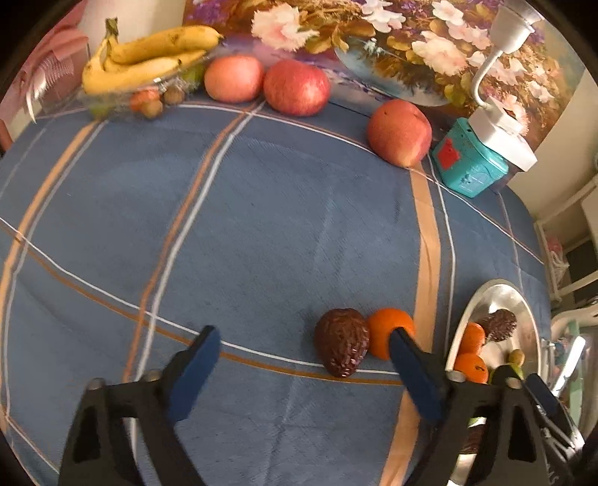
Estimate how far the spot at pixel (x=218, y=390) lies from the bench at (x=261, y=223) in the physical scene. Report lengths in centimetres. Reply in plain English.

It's about 11.9 cm.

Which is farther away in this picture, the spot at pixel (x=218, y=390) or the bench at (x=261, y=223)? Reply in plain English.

The bench at (x=261, y=223) is more distant.

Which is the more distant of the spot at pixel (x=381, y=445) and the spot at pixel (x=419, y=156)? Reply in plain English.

It would be the spot at pixel (x=419, y=156).

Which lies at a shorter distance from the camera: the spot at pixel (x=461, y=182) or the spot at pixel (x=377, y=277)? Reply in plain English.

It's the spot at pixel (x=377, y=277).

